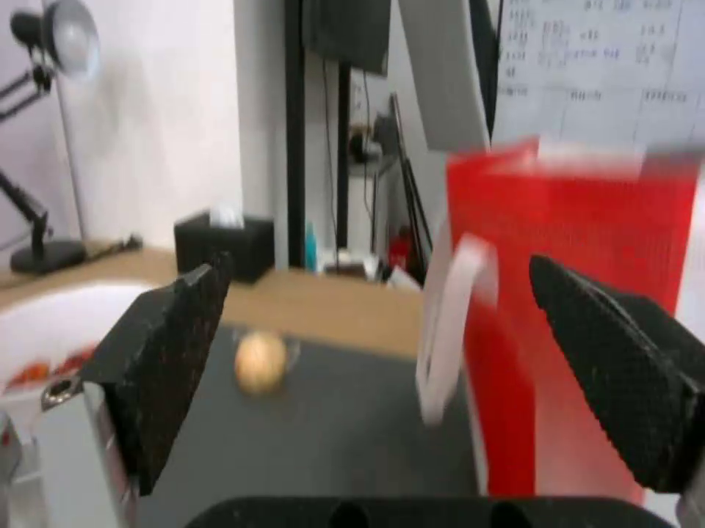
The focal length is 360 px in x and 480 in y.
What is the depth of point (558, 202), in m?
0.176
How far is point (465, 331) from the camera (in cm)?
25.5
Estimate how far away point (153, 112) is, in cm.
91.0
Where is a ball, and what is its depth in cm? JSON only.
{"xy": [259, 361], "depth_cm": 50.6}
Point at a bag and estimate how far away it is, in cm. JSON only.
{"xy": [604, 227], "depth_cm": 16.1}
